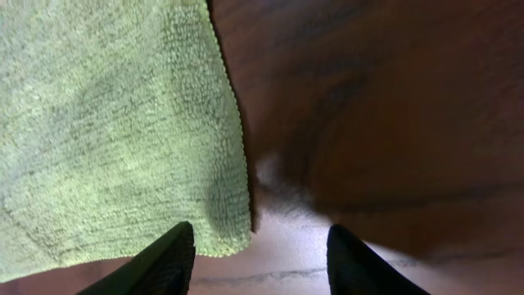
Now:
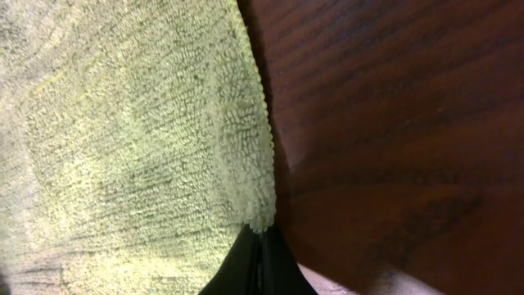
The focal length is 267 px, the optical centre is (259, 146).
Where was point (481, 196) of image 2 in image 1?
[363, 76]
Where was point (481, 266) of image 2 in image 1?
[366, 134]
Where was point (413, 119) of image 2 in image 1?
[315, 19]
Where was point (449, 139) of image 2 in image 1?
[341, 33]
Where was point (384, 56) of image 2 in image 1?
out of view
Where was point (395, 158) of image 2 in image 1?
[303, 54]
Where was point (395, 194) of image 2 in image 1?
[305, 84]
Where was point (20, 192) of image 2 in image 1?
out of view
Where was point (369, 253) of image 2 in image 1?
[288, 139]
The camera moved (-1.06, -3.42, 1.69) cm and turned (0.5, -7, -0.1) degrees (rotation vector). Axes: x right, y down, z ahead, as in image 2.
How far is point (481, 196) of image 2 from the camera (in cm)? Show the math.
Match in image 1: (363, 76)
Lens distortion: small
Without the rotation = (363, 76) rotated by (-0.5, 7, 0.1) degrees = (402, 75)
Disparity in y = 75 - 196 = -121 px
Pixels from centre = 75 - 146 = -71 px
Depth = (focal length × move down - pixels from centre × move ahead) / disparity = (267 × (-3.42) - (-71) × 1.69) / (-121) = (-913.14 - (-119.99)) / (-121) = -793.15 / (-121) = 6.6 cm
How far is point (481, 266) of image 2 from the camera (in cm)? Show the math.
Match in image 1: (366, 134)
Lens distortion: small
Without the rotation = (366, 134) rotated by (-0.5, 7, 0.1) degrees = (406, 136)
Disparity in y = 136 - 266 = -130 px
Pixels from centre = 136 - 146 = -10 px
Depth = (focal length × move down - pixels from centre × move ahead) / disparity = (267 × (-3.42) - (-10) × 1.69) / (-130) = (-913.14 - (-16.9)) / (-130) = -896.24 / (-130) = 6.9 cm
